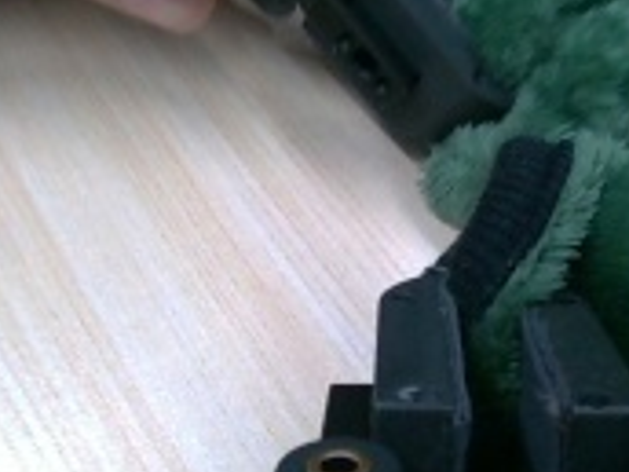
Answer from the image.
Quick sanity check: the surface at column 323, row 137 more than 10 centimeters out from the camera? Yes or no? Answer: Yes.
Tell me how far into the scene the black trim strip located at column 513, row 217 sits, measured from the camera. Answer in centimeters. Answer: 9.1
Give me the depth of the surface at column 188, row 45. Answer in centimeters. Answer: 19.6
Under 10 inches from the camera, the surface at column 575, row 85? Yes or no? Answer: Yes.
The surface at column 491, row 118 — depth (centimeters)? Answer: 14.6
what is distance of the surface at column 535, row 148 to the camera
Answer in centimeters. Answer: 9.5
